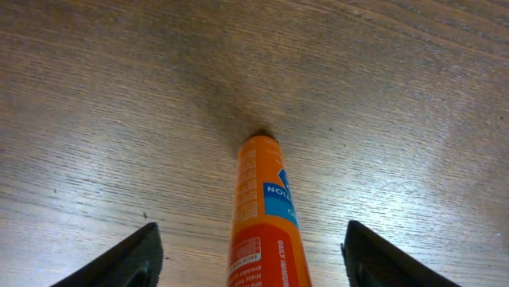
Input: Please report the distance between the lens and the orange tube. Round it.
Output: 8 cm.
